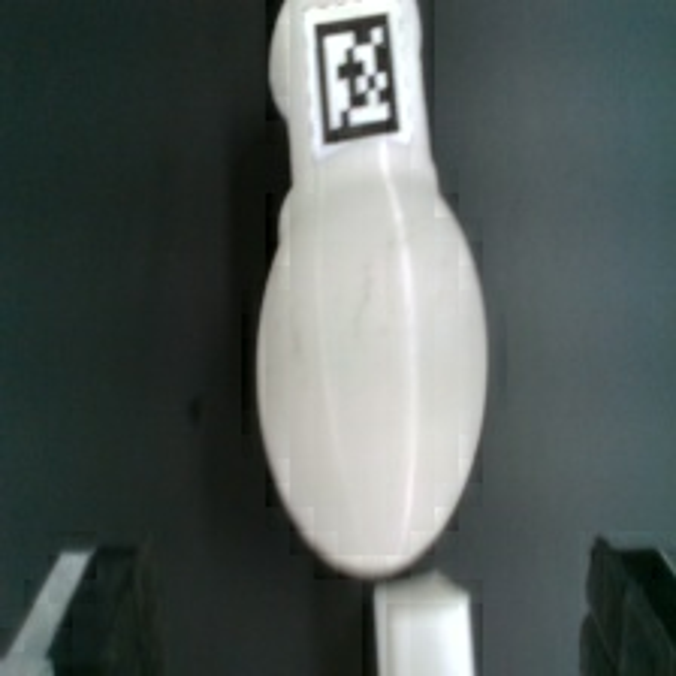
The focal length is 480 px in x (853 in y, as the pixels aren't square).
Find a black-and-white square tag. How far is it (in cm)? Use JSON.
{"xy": [354, 67], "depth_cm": 12.2}
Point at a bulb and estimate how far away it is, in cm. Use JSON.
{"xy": [372, 333], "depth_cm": 10.4}
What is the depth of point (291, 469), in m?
0.112
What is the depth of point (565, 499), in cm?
16.1
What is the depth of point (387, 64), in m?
0.123
